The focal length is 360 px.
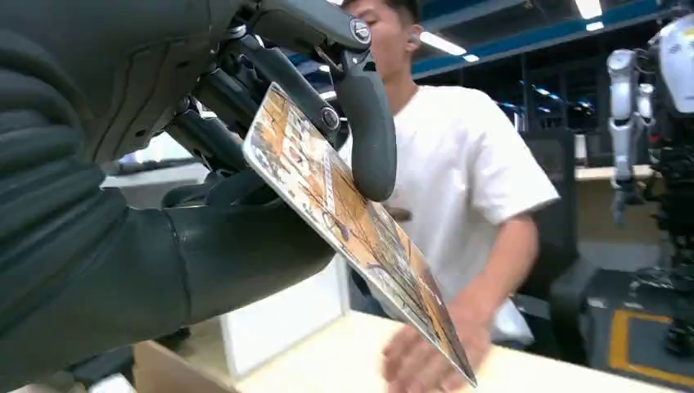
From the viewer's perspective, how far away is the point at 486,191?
2.192ft

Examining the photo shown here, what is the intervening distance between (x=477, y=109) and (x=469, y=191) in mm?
159

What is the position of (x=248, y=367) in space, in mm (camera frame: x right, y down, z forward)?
(-119, 206, 432)

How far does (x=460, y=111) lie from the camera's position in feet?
2.26

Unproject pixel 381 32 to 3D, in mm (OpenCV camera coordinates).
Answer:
(68, -317, 675)

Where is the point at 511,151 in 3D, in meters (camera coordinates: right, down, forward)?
(0.308, -0.087, 0.658)

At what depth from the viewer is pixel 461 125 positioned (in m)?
0.68

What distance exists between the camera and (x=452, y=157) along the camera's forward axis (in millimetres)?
689

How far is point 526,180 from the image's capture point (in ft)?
2.12

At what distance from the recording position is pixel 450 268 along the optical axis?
2.412 ft

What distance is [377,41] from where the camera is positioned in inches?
26.76

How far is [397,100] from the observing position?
74.2cm

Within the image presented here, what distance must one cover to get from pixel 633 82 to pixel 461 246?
1.56 m

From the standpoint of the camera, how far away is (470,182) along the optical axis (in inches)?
27.29
